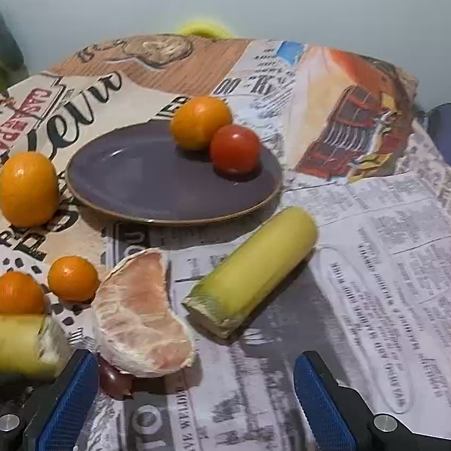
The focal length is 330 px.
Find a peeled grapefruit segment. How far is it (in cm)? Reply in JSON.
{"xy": [139, 334], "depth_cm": 15.7}
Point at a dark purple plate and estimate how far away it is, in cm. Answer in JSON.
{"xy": [133, 174], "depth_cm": 29.9}
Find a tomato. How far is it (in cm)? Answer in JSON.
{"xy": [235, 147], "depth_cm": 27.3}
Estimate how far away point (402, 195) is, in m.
0.267
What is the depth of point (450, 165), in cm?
95.0
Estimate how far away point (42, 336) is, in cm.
16.0
